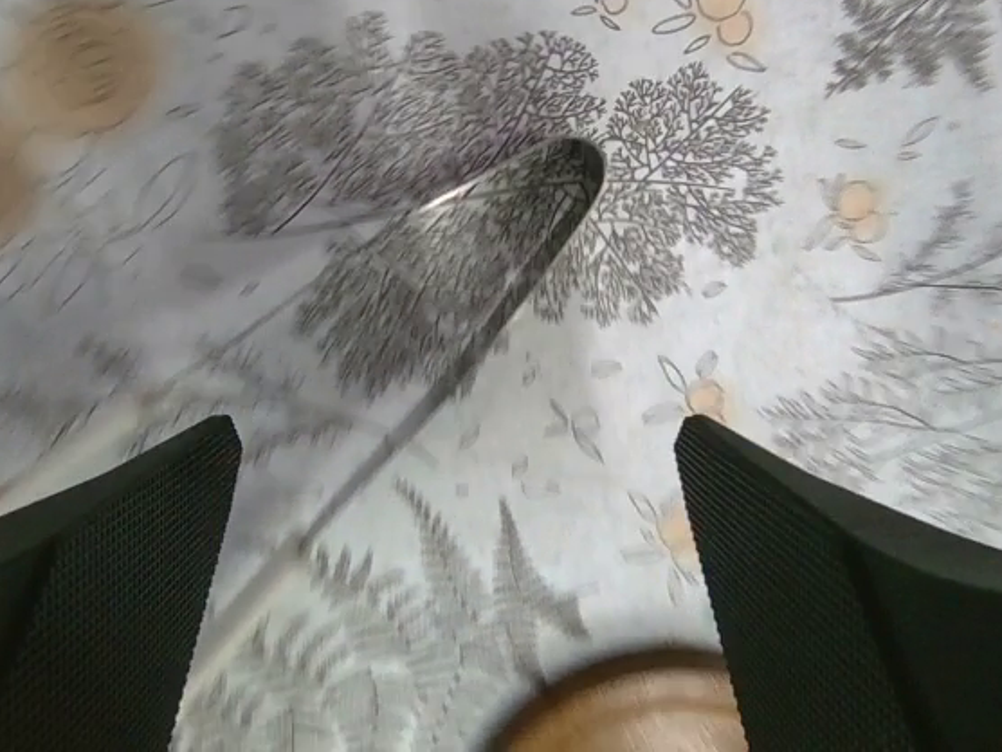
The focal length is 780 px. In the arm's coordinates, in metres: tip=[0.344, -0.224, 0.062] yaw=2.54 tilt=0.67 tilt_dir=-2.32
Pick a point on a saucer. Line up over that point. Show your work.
Saucer: pixel (615, 713)
Where the gripper would land: (442, 367)
Offset right in the image ≈ 0.047 m
Offset up in the image ≈ -0.100 m
Image right, in the arm's axes = (cos(yaw), sin(yaw)) = (cos(2.54), sin(2.54)) = (-0.824, 0.566)
Image up, in the arm's axes = (-sin(yaw), cos(yaw)) = (-0.566, -0.824)
Move = offset right × image right + offset up × image up = 0.047 × (-0.824, 0.566) + (-0.100) × (-0.566, -0.824) = (0.018, 0.109) m
Target = tip + move = (0.344, -0.224) + (0.018, 0.109) = (0.362, -0.115) m
Length of the move = √(0.018² + 0.109²) = 0.110 m
Lined up before the move (within 0.02 m)? 0.110 ≥ 0.02, so no
